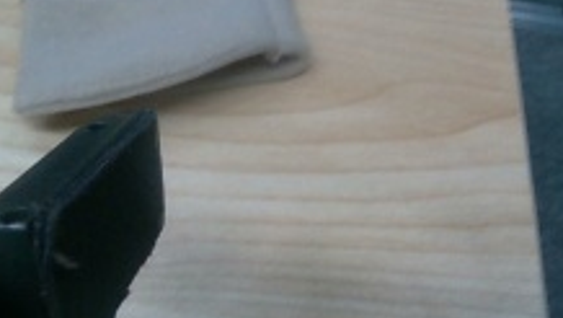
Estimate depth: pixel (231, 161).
Around 15.8 centimetres
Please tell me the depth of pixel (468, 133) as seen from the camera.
Around 16.2 centimetres
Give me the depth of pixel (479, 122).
Around 16.6 centimetres
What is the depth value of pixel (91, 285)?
Around 7.5 centimetres
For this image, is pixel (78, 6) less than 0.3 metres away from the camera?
Yes
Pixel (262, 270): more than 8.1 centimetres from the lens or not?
Yes
